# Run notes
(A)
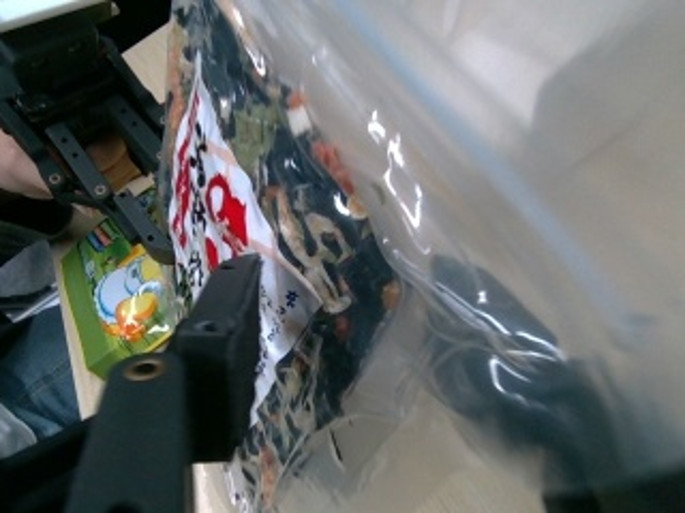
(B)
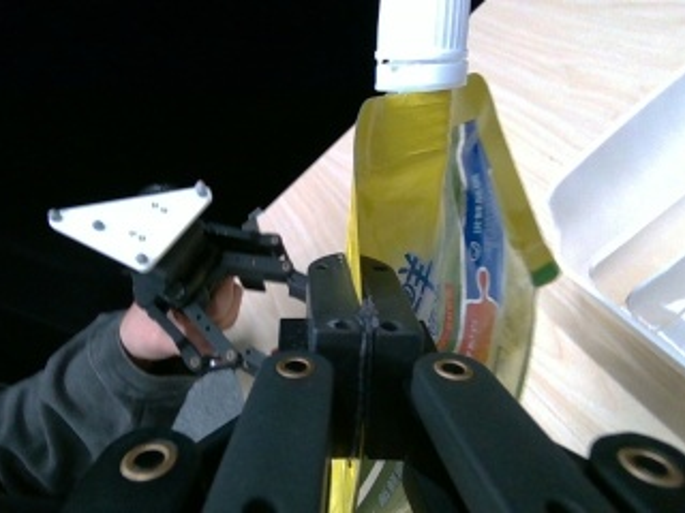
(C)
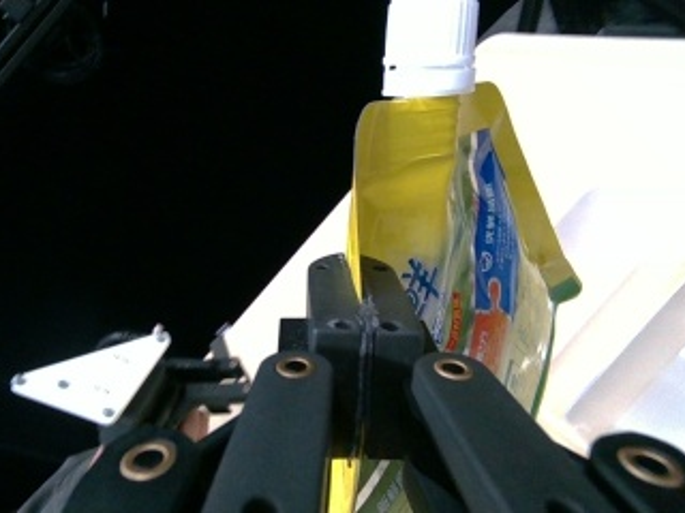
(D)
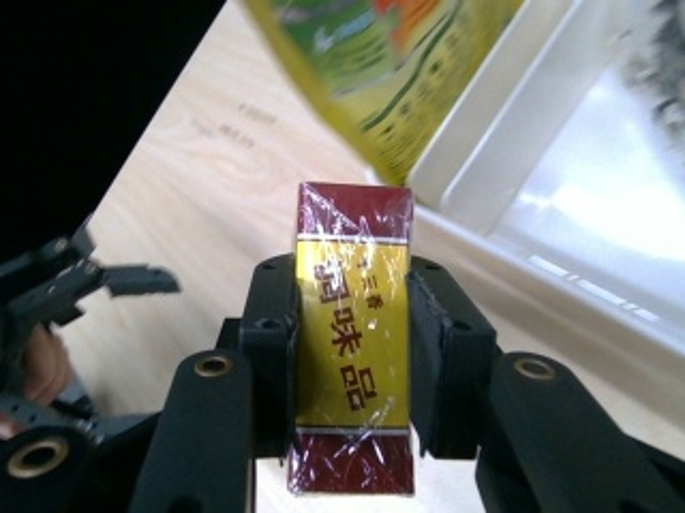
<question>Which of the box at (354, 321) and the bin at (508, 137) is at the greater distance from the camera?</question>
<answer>bin</answer>
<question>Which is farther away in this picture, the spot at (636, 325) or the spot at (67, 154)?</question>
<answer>spot at (67, 154)</answer>
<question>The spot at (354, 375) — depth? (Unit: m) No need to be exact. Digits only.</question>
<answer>0.09</answer>
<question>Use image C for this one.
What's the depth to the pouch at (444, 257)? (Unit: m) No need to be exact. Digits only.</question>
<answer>0.14</answer>
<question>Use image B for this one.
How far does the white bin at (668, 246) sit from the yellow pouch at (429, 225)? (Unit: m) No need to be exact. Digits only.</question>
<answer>0.20</answer>
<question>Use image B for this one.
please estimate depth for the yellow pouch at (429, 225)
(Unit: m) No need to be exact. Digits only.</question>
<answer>0.14</answer>
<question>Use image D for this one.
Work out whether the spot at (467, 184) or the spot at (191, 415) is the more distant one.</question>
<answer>spot at (467, 184)</answer>
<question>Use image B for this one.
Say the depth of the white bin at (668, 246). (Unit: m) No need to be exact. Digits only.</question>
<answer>0.27</answer>
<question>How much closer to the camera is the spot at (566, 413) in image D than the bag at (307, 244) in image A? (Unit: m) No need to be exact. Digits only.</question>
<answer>0.03</answer>
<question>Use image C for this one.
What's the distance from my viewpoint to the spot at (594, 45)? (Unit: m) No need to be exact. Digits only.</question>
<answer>0.48</answer>
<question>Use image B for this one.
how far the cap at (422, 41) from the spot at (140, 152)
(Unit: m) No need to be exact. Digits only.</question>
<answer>1.02</answer>
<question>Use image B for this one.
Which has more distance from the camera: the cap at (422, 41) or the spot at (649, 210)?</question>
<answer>spot at (649, 210)</answer>
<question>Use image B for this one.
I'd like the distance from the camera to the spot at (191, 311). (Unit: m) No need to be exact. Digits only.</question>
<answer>0.30</answer>
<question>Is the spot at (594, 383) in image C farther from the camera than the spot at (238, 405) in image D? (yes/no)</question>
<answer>yes</answer>
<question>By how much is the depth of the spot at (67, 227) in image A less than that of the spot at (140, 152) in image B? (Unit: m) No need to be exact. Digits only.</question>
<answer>0.63</answer>
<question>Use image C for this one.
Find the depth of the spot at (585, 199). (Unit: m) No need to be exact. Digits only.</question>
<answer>0.30</answer>
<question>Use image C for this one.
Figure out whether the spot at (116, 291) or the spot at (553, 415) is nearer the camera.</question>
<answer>spot at (553, 415)</answer>
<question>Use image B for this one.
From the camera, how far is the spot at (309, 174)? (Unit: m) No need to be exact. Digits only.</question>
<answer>0.55</answer>
